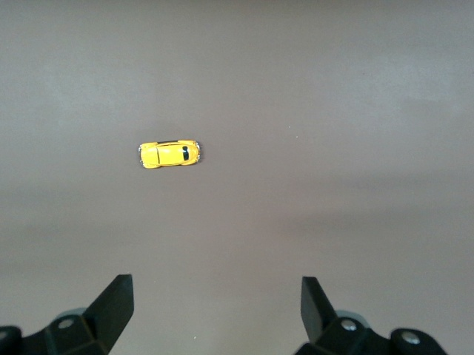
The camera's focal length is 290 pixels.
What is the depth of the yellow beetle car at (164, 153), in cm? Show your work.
True size ≈ 10.8 cm
Opposite edges: (140, 156), (200, 151)
Size in the image = √((200 − 140)² + (156 − 151)²) = 60 px
Depth = focal length × true size / size in the image = 290 × 10.8 / 60 = 52.2 cm
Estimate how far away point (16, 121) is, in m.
0.527
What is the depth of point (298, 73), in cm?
51.9
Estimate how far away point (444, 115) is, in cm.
53.6
